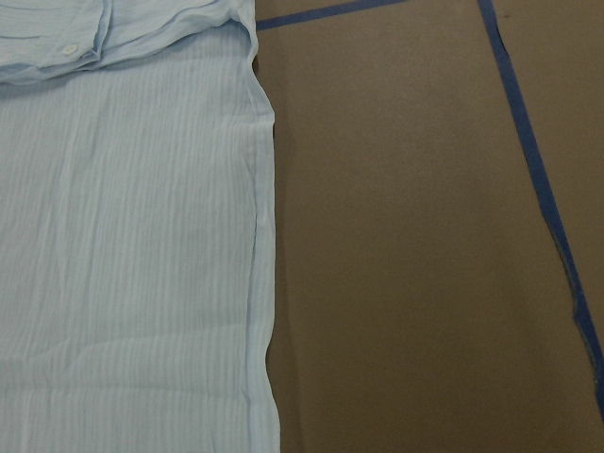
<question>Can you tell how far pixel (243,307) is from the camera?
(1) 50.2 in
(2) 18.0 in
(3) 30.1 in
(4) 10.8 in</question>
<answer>4</answer>
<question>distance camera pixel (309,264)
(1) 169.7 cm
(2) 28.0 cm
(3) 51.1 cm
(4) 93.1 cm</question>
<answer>2</answer>
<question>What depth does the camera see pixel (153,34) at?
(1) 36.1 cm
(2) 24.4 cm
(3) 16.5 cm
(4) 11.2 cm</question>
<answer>1</answer>
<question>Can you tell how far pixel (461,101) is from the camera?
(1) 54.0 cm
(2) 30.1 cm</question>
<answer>2</answer>
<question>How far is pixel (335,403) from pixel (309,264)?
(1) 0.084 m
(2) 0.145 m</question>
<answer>1</answer>
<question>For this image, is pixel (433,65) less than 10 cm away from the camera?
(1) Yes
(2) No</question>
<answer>2</answer>
